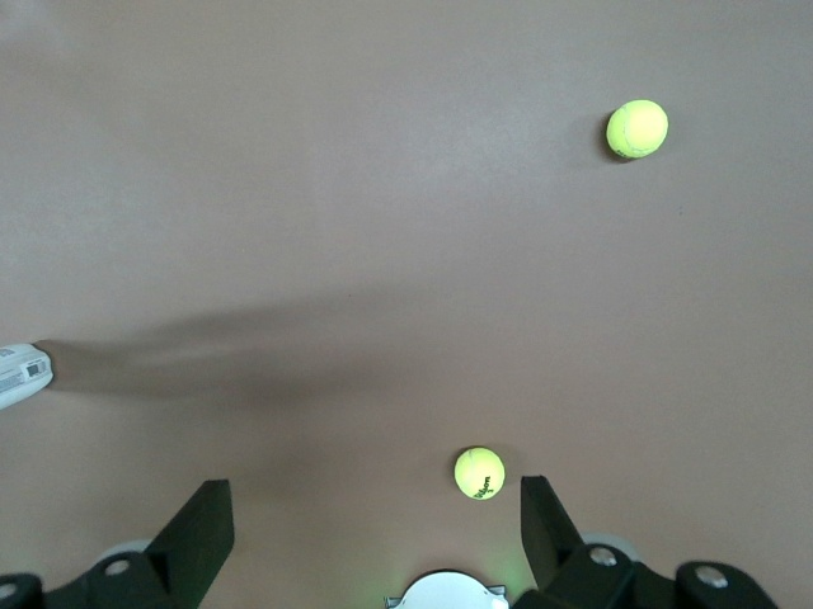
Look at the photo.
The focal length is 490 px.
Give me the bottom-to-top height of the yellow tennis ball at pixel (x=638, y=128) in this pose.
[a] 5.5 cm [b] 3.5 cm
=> [a]
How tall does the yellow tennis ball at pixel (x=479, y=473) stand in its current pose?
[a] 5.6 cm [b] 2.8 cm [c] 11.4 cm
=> [a]
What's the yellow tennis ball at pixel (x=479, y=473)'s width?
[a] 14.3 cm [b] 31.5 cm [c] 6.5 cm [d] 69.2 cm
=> [c]
